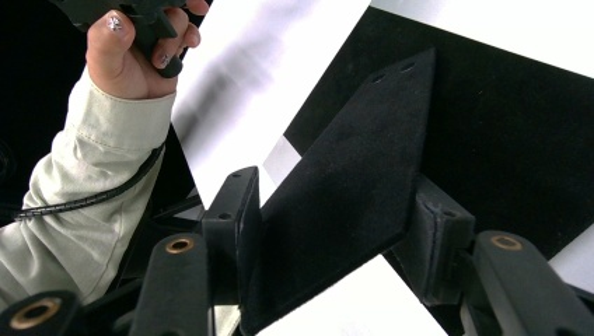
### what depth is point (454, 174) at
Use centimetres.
13.2cm

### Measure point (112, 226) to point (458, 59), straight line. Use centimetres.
39.8cm

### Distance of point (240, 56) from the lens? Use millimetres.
315mm

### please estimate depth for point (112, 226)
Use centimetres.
37.1cm

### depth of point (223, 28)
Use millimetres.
366mm

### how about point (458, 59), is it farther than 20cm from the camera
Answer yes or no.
no

